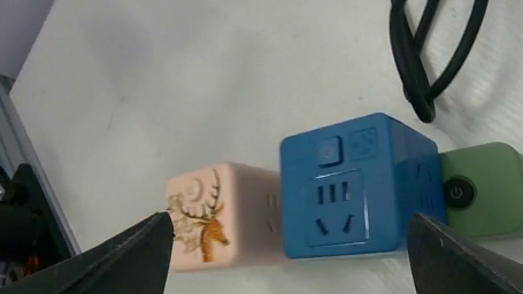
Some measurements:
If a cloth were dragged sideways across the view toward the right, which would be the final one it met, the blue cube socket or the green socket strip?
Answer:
The green socket strip
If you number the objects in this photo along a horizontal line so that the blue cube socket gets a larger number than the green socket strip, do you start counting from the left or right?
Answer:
Right
